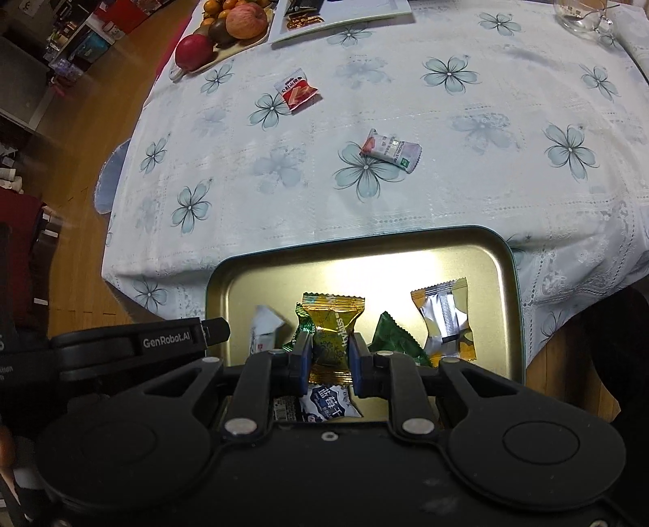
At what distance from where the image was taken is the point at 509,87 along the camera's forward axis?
288 mm

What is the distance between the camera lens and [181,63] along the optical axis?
1.453 feet

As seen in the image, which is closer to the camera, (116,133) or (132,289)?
(132,289)

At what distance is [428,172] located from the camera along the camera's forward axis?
301 mm

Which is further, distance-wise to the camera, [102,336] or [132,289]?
[132,289]

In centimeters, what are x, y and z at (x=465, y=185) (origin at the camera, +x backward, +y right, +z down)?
(-28.6, 13.9, -8.3)

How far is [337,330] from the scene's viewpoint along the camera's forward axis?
14.3 cm

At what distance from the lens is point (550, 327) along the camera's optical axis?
0.904ft

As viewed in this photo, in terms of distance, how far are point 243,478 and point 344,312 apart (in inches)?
4.28

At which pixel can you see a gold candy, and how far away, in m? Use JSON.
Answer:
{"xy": [332, 324], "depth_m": 0.144}

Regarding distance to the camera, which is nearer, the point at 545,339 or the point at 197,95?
the point at 545,339

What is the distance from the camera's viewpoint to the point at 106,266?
44.2cm

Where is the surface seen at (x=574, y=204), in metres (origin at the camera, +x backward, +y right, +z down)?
(-0.243, 0.261, -0.066)

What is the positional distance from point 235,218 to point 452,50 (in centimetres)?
38.4

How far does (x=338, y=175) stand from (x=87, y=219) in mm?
1357

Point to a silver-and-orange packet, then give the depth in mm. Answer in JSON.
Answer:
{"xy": [444, 320], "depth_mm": 246}

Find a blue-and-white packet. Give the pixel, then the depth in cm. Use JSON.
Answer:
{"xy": [328, 405], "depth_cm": 25.7}

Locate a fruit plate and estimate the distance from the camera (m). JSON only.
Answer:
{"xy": [226, 28], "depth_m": 0.412}

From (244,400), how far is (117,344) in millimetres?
75

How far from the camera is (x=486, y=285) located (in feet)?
0.839

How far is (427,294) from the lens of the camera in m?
0.255
